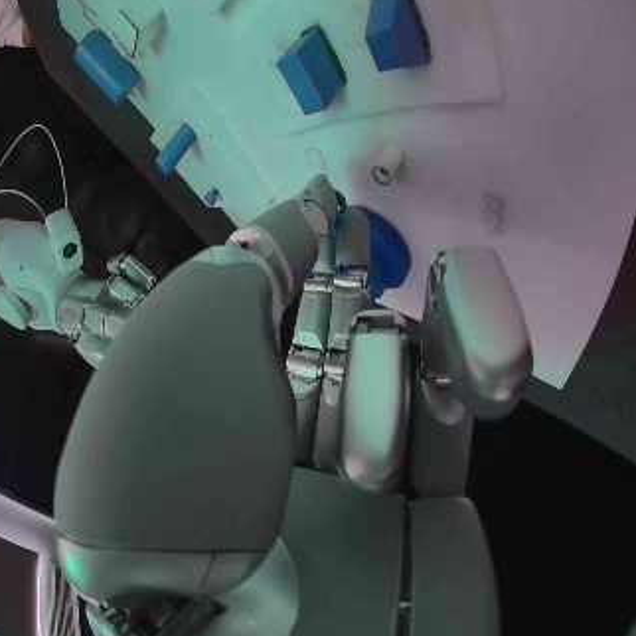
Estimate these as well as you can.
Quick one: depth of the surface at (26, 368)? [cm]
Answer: 63.9 centimeters
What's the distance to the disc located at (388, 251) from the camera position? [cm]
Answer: 16.2 centimeters
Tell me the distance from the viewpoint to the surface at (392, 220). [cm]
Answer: 15.8 centimeters
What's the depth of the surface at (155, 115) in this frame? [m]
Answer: 0.214 meters
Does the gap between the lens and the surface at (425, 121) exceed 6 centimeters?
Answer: yes
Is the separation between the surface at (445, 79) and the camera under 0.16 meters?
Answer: yes
